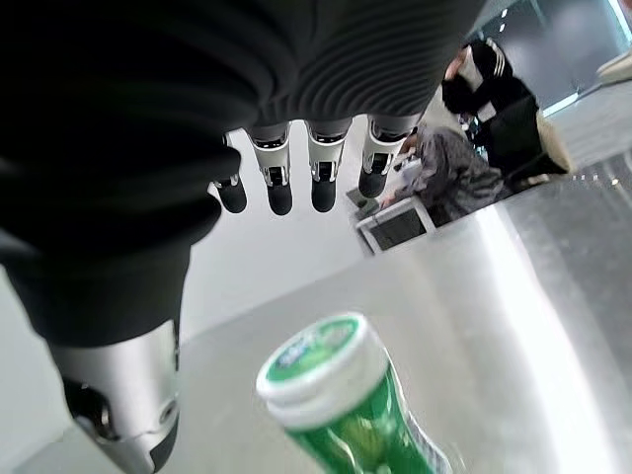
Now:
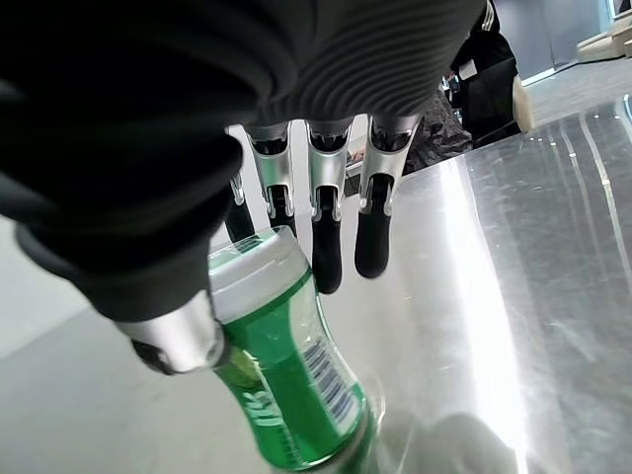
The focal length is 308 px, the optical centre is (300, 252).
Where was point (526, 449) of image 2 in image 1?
out of view
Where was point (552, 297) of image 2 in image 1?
[601, 388]
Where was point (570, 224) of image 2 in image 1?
[612, 293]
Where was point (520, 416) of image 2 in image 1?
out of view
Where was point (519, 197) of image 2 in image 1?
[555, 259]
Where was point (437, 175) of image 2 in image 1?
[466, 230]
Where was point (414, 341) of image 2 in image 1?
[457, 442]
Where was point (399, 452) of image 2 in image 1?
out of view
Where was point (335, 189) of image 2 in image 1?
moved
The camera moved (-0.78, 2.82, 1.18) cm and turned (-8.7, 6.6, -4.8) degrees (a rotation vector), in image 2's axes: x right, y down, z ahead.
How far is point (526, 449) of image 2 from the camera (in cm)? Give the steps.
Match in image 1: out of view, so can't triangulate
Estimated depth ≈ 10.0 cm
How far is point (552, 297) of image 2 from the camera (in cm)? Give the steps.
Match in image 1: (601, 388)
Lens distortion: small
With the camera's turn undone = (601, 388) rotated by (8.7, -6.6, 4.8) degrees = (517, 345)
Parallax in y = 345 - 297 = 48 px
Pixels from centre = 345 - 252 = 93 px
Depth = (focal length · move down - pixels from centre · move ahead) / parallax = (308 · 2.82 - 93 · 1.18) / 48 = (868.56 - 109.74) / 48 = 758.82 / 48 = 15.8 cm
